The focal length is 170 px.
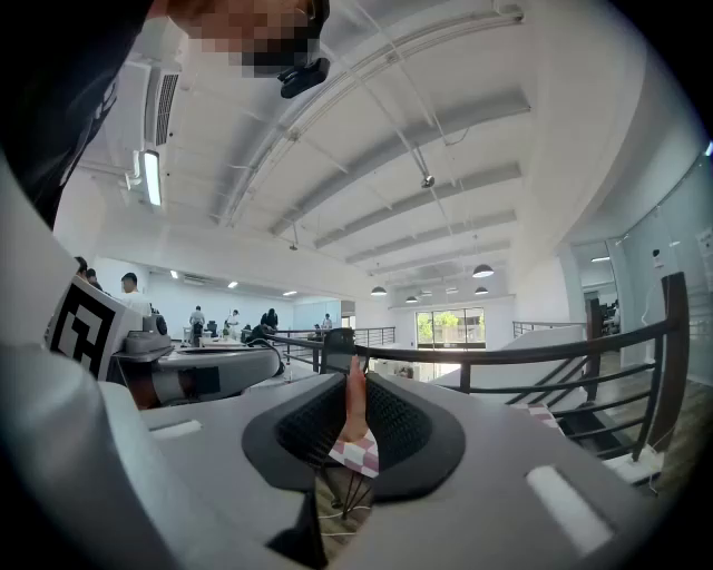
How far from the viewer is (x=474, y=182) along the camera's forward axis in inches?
96.74

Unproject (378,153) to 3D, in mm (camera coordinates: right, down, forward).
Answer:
(315, -2053, 2136)

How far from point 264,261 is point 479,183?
503.2cm

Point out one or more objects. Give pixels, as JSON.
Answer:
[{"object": "railing", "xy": [523, 352]}]

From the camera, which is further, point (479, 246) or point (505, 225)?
point (479, 246)

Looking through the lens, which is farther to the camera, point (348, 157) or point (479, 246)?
point (479, 246)

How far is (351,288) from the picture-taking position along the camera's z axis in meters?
5.77

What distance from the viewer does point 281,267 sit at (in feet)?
13.94

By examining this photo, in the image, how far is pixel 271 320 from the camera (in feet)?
15.03

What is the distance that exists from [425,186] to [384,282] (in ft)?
15.50

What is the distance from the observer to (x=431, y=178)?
170.8 cm

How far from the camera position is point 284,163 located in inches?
82.53

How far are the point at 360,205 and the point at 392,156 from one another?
1.43 meters

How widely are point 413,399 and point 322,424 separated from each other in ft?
0.17

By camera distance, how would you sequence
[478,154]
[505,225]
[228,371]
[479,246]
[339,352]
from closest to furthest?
[228,371], [339,352], [478,154], [505,225], [479,246]

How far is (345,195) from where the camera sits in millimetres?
3026

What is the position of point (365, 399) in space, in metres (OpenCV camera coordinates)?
(0.005, 0.071, 0.096)

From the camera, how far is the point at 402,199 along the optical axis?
3250 mm
